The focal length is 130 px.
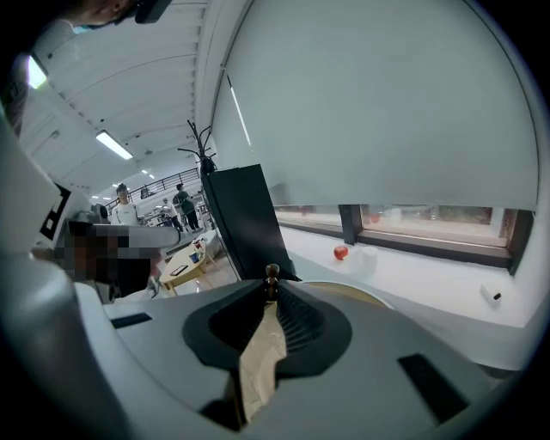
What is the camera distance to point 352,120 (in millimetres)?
430

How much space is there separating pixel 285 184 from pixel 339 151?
0.516m

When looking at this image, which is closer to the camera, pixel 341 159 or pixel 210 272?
pixel 341 159

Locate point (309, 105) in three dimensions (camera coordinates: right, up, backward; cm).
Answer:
(18.4, 59.7, -55.2)

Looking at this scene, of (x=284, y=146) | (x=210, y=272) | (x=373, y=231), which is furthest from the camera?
(x=210, y=272)

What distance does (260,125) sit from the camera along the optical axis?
3.173 ft

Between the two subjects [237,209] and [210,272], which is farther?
[210,272]

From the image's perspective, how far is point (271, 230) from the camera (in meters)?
0.910

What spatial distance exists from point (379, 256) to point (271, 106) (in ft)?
3.891

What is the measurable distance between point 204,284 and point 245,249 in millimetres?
1184

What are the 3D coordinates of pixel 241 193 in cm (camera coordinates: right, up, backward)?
(-20.5, 14.7, -78.2)

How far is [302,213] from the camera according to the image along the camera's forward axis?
1.577 m

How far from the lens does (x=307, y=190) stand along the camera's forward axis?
846mm

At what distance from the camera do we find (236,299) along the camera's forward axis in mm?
72

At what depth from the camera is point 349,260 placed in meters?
0.591

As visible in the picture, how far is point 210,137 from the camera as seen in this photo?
251.5 cm

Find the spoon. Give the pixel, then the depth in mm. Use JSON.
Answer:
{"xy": [271, 273], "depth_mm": 109}

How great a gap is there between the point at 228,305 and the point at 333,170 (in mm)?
714
